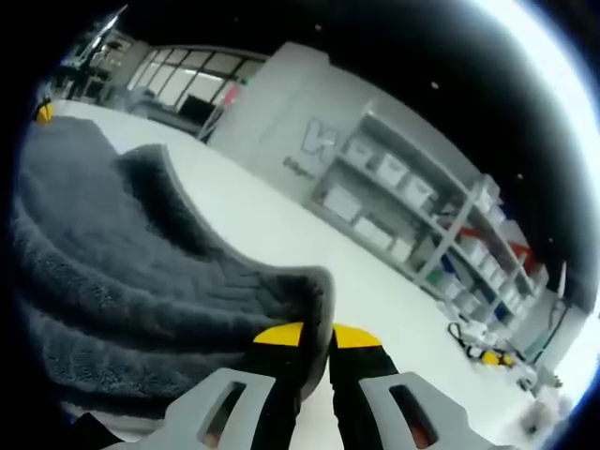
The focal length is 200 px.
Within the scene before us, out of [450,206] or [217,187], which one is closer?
[217,187]

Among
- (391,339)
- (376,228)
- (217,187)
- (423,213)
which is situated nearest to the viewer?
(391,339)

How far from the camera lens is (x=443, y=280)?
2.16 meters

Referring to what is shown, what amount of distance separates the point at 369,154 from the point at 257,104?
1672 mm

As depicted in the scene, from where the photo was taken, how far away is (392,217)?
2453 mm

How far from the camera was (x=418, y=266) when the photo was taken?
8.104ft

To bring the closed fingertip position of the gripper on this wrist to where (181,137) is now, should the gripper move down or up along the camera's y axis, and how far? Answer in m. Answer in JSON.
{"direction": "up", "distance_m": 0.492}

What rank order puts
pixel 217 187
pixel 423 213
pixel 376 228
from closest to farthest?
pixel 217 187 → pixel 423 213 → pixel 376 228

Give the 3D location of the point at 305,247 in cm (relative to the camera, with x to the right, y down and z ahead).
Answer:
(-1.5, 2.7, 40.0)

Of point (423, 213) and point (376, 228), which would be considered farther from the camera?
point (376, 228)

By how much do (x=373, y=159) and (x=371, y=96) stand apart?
113.1cm

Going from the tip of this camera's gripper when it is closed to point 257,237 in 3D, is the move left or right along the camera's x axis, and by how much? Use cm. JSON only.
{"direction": "left", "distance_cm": 9.7}

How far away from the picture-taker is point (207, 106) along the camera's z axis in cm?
266.2

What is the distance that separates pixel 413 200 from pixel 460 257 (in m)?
1.48

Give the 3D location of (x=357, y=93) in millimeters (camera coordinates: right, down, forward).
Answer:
(619, -1936, 2211)

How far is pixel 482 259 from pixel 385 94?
2572mm

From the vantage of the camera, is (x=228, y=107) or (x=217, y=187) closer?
(x=217, y=187)

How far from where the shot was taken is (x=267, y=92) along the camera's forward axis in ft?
7.19

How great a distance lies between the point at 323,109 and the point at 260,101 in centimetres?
88.0

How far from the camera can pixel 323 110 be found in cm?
229.9

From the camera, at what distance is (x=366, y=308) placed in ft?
0.99

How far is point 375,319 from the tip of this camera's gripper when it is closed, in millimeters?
197

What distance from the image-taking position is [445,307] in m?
0.67

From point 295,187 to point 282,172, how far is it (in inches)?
10.92

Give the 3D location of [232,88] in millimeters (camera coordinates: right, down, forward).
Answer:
(-1082, -1968, 2020)

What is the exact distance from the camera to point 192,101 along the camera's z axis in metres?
2.64

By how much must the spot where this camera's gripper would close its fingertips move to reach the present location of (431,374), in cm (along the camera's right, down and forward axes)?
(16.8, 15.8, 7.7)
